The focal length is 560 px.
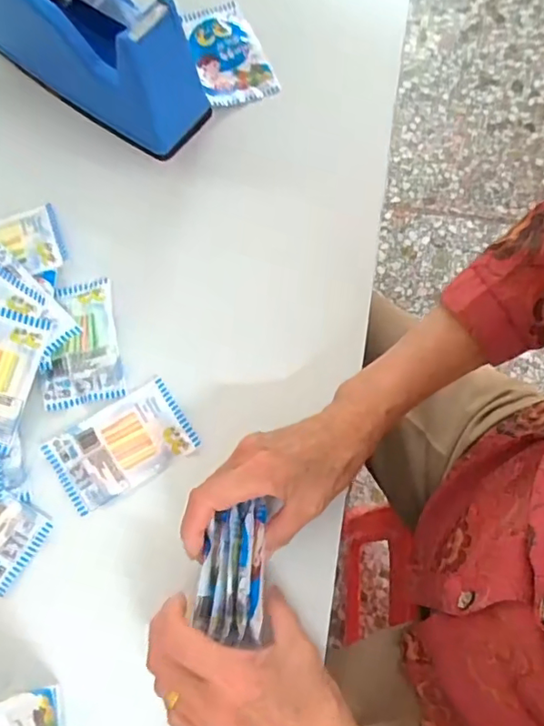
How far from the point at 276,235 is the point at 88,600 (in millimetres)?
402

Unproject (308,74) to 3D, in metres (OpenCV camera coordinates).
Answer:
(0.048, -0.319, 0.705)

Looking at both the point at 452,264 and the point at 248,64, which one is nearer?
the point at 248,64

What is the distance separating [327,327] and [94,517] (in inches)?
13.61

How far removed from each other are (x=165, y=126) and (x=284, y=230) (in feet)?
0.494

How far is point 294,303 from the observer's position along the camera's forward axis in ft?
2.180

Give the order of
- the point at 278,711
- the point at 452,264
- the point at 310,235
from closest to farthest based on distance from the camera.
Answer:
the point at 278,711, the point at 310,235, the point at 452,264

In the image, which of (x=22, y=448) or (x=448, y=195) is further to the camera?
(x=448, y=195)

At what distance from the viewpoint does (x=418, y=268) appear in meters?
1.269

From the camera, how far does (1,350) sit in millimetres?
446

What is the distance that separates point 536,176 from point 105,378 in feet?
4.183

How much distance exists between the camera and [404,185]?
1.388 m

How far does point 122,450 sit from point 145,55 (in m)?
0.294

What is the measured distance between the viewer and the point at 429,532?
460 mm

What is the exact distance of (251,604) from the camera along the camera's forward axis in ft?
1.111

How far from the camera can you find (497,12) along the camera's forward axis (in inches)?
64.25

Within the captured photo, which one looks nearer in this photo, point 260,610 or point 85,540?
point 260,610

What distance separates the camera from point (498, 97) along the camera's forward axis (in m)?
1.490

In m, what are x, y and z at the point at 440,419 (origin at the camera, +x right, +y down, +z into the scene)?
(0.167, 0.059, 0.535)

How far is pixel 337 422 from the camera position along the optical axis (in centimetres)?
37.1

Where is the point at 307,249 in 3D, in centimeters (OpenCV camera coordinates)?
(4.2, -11.3, 62.3)

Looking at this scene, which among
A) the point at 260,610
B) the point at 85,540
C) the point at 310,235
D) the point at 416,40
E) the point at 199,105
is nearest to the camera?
the point at 260,610

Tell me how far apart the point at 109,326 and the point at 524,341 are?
1.040 ft
